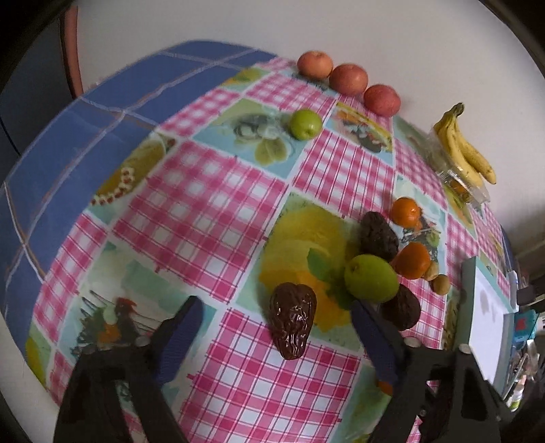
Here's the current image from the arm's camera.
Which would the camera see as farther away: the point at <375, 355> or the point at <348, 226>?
the point at <348, 226>

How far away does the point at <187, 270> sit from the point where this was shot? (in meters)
0.150 metres

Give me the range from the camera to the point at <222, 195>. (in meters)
0.182 metres

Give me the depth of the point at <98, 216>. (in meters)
0.143 metres

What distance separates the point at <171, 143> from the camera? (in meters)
0.191 metres

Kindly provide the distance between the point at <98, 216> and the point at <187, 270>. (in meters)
0.109 metres

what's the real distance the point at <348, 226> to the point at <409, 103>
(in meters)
0.420 metres

